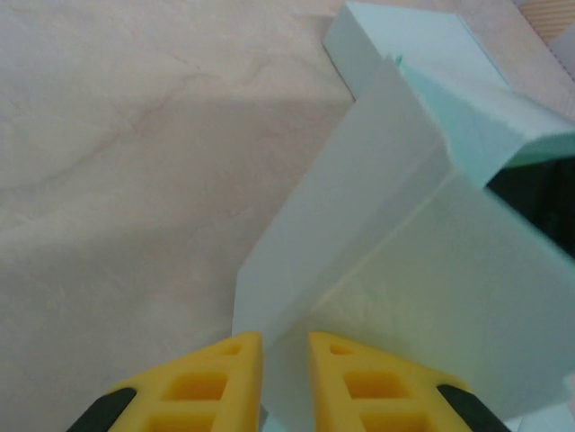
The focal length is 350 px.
| the spot at (157, 178) z distance from camera (m) | 0.190 |
| deeper of the spot at (124, 256) and the spot at (554, 271) | spot at (124, 256) |
| camera range gap the spot at (449, 58) over the spot at (181, 17) (m) | 0.046 |
